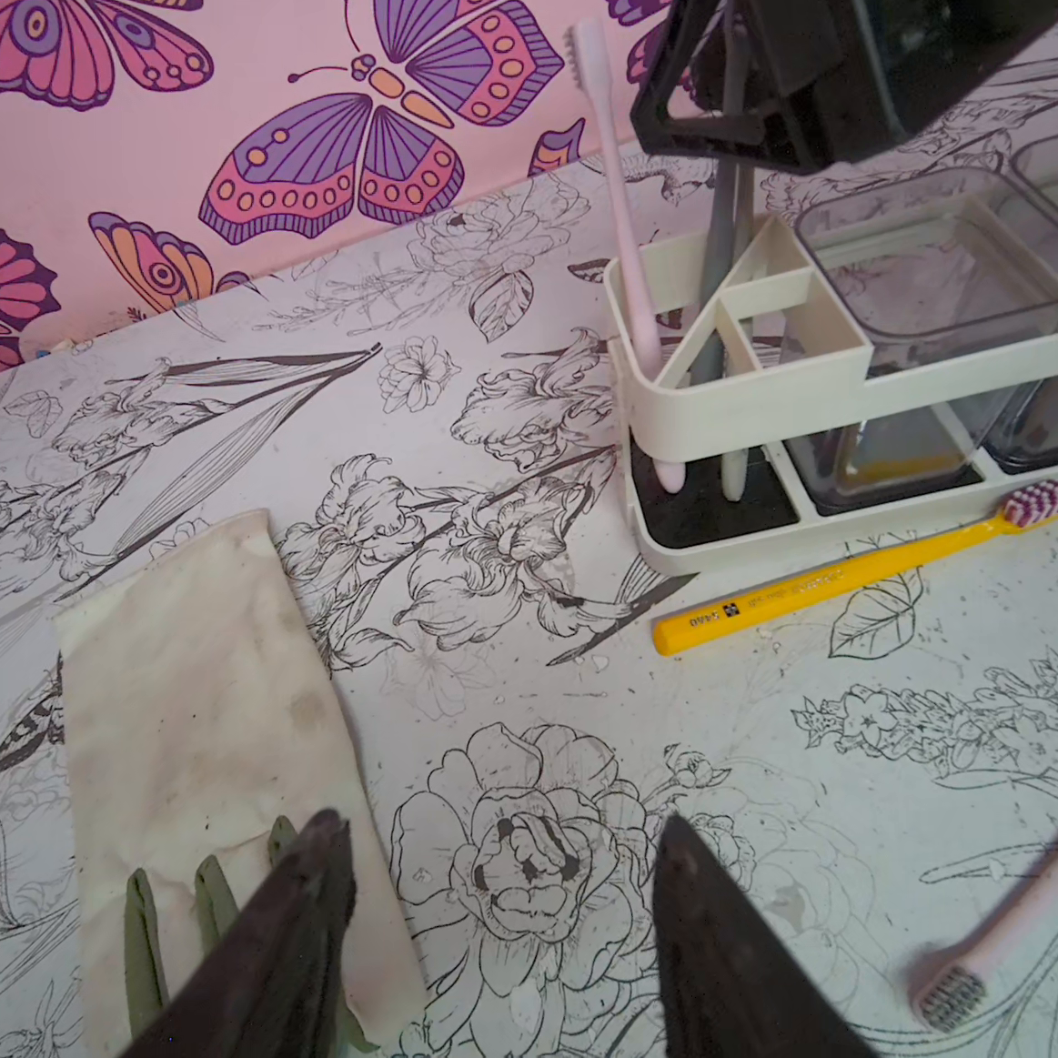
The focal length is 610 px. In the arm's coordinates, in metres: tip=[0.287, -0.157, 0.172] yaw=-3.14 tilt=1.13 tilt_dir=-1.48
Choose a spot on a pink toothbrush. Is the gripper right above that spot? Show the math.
Pink toothbrush: pixel (642, 320)
Where the gripper would land: (588, 932)
Error right in the picture ≈ 0.044 m
Error up in the picture ≈ 0.169 m
Picture right, in the arm's axes = (cos(yaw), sin(yaw)) = (cos(-3.14), sin(-3.14)) = (-1.000, -0.002)
Picture up, in the arm's axes = (-sin(yaw), cos(yaw)) = (0.002, -1.000)
Move = error right · picture right + error up · picture up = 0.044 · (-1.000, -0.002) + 0.169 · (0.002, -1.000) = (-0.044, -0.169) m
Goal = tip + move = (0.287, -0.157) + (-0.044, -0.169) = (0.243, -0.326) m
Distance to move = √((-0.044)² + (-0.169)²) = 0.175 m
Lined up (within 0.02 m)? 0.175 ≥ 0.02, so no
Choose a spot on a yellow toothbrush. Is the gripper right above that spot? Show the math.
Yellow toothbrush: pixel (1036, 502)
Where the gripper would land: (588, 932)
Error right in the picture ≈ 0.200 m
Error up in the picture ≈ 0.136 m
Picture right, in the arm's axes = (cos(yaw), sin(yaw)) = (cos(-3.14), sin(-3.14)) = (-1.000, -0.002)
Picture up, in the arm's axes = (-sin(yaw), cos(yaw)) = (0.002, -1.000)
Move = error right · picture right + error up · picture up = 0.200 · (-1.000, -0.002) + 0.136 · (0.002, -1.000) = (-0.200, -0.136) m
Goal = tip + move = (0.287, -0.157) + (-0.200, -0.136) = (0.087, -0.293) m
Distance to move = √((-0.200)² + (-0.136)²) = 0.242 m
Lined up (within 0.02 m)? 0.242 ≥ 0.02, so no
